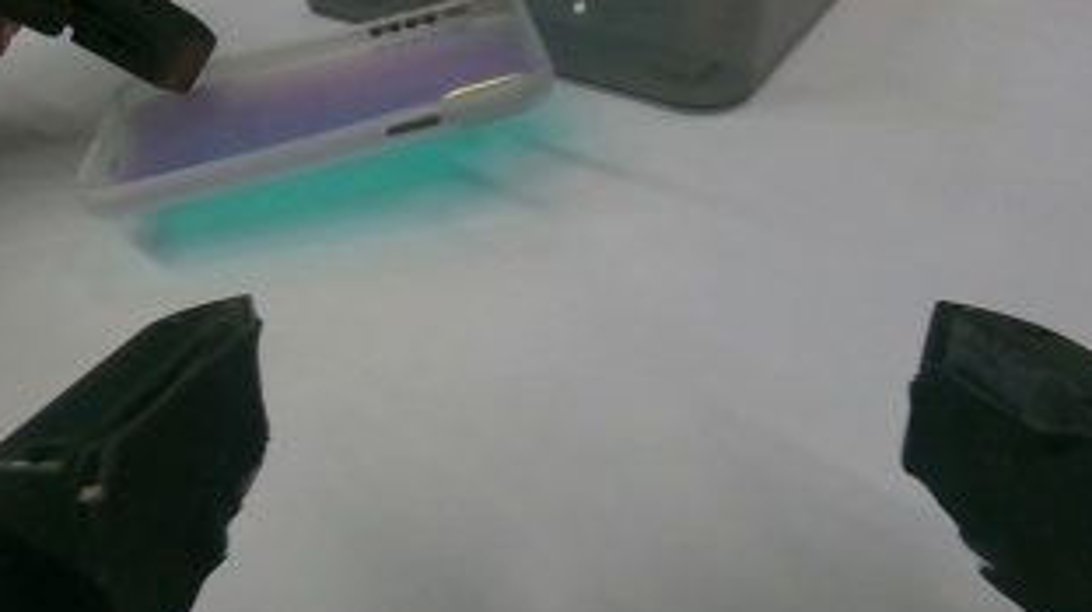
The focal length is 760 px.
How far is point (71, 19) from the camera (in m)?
0.239
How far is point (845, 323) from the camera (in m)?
0.198
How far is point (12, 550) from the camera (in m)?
0.061
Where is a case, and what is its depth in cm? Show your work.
Pixel: (313, 113)
Endpoints: (90, 157), (541, 42)
Apparent span = √((541 − 90)² + (157 − 42)²) = 465 px
True span ≈ 14.9 cm
Distance from the camera = focal length × true span / apparent span = 760 × 14.9 / 465 = 24.4 cm
